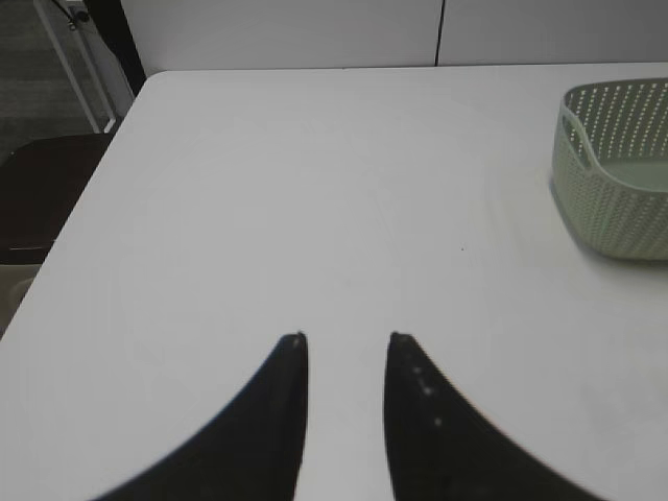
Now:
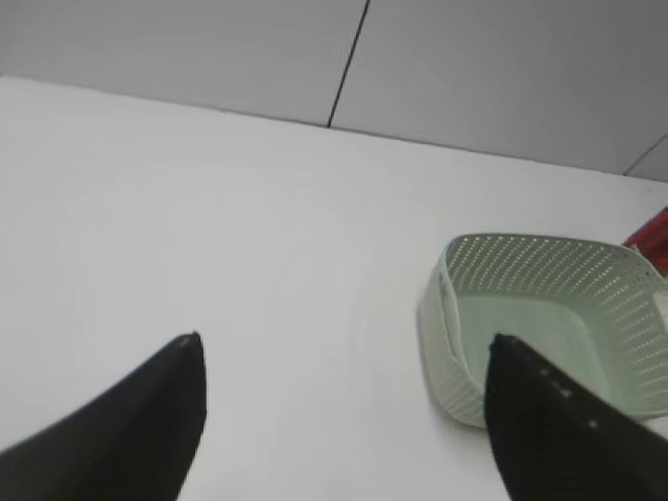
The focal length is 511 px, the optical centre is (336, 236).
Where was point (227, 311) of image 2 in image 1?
[367, 199]
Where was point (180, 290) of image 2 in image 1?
[325, 189]
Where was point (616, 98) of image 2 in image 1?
out of view
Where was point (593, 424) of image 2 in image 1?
on the gripper
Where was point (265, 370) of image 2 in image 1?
[408, 235]
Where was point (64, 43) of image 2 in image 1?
[213, 30]
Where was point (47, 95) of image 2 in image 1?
[203, 79]
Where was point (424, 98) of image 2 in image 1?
[523, 17]
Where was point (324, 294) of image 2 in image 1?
[452, 179]
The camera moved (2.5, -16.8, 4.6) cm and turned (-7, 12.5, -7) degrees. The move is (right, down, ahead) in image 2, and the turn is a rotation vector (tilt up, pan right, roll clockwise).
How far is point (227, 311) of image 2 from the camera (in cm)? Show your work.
In image 1: (367, 199)
Lens distortion: small
Corrected for the turn = (367, 199) rotated by (7, -12.5, 7) degrees = (263, 132)
Disparity in y = 132 - 311 = -179 px
Pixels from centre = 132 - 236 = -104 px
Depth = (focal length * move down - pixels from centre * move ahead) / disparity = (511 * (-16.8) - (-104) * 4.6) / (-179) = (-8584.8 - (-478.4)) / (-179) = -8106.4 / (-179) = 45.3 cm
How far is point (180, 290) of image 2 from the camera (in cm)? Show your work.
In image 1: (325, 189)
Lens distortion: small
Corrected for the turn = (325, 189) rotated by (7, -12.5, 7) degrees = (220, 115)
Disparity in y = 115 - 290 = -175 px
Pixels from centre = 115 - 236 = -121 px
Depth = (focal length * move down - pixels from centre * move ahead) / disparity = (511 * (-16.8) - (-121) * 4.6) / (-175) = (-8584.8 - (-556.6)) / (-175) = -8028.2 / (-175) = 45.9 cm
